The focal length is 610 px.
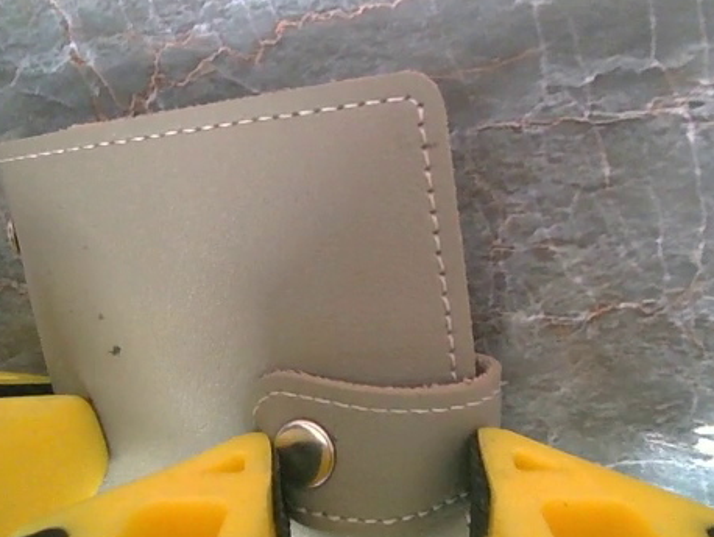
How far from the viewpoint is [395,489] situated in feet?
0.295

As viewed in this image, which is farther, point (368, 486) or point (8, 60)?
point (8, 60)

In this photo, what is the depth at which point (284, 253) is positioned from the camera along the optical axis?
3.51 inches

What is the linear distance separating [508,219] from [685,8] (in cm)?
3.8

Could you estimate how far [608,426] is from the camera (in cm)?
9.8

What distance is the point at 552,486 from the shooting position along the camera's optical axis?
0.073 m

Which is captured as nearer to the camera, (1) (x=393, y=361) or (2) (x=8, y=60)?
(1) (x=393, y=361)

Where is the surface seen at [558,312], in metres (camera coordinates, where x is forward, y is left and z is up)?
(0.096, -0.032, -0.007)

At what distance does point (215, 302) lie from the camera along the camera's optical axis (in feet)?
0.310

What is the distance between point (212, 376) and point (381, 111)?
50 millimetres

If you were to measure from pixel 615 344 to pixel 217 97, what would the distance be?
76 mm

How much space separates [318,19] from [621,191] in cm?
5.3

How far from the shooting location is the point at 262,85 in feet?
0.326

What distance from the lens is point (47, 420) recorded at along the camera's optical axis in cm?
9.9

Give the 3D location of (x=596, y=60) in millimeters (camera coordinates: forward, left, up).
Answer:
(84, -34, 30)

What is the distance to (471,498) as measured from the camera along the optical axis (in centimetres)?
8.8

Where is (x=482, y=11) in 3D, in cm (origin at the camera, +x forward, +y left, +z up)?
(8.6, -1.8, 3.7)

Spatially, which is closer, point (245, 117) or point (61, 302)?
point (245, 117)

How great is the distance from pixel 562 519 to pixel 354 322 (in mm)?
37

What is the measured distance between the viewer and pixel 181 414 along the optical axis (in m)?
0.103

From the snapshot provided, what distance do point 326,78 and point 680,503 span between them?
7.5 centimetres
